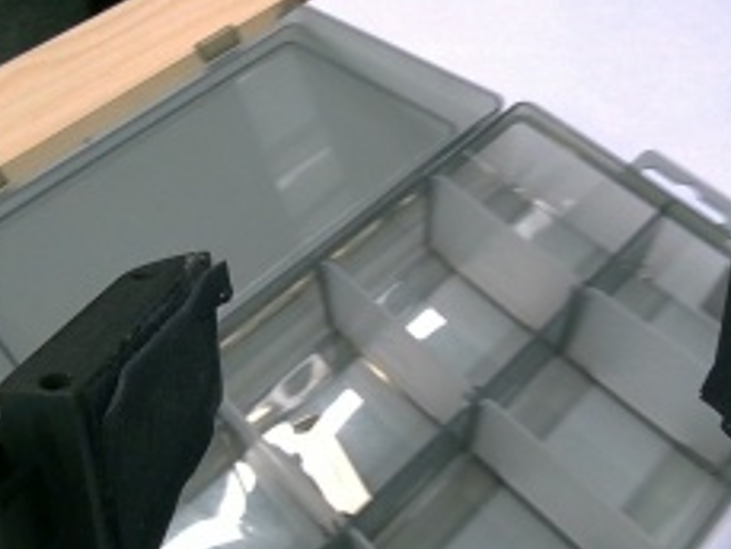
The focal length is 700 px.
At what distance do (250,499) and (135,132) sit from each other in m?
0.161

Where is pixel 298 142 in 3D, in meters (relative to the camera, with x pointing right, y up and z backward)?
(-0.026, 0.053, -0.286)

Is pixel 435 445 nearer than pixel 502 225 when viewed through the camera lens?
Yes

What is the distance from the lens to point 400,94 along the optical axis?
0.958 ft

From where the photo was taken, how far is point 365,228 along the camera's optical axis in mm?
225

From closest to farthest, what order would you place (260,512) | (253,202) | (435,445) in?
(435,445) → (260,512) → (253,202)

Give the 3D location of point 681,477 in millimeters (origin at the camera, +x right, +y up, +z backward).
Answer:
(99, -63, -206)

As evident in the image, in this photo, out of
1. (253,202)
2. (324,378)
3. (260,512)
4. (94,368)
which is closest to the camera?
(94,368)

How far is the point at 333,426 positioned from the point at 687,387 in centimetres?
10.8

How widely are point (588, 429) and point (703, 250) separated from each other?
0.069 meters

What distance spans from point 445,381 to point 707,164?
16.5 cm

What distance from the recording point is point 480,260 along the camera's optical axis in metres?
0.235

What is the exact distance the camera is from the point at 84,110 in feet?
1.121

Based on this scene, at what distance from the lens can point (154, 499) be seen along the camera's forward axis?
0.280 ft

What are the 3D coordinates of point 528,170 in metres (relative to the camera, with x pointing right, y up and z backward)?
(0.061, 0.039, -0.257)

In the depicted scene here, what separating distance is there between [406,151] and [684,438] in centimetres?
14.8

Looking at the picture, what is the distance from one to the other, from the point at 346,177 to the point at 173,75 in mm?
95

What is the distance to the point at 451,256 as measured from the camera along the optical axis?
0.250m

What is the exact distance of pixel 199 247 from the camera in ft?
0.849

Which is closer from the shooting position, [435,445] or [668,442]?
[435,445]

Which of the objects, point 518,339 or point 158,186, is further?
point 158,186

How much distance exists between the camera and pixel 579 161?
0.235 m

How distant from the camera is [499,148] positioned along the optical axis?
256mm
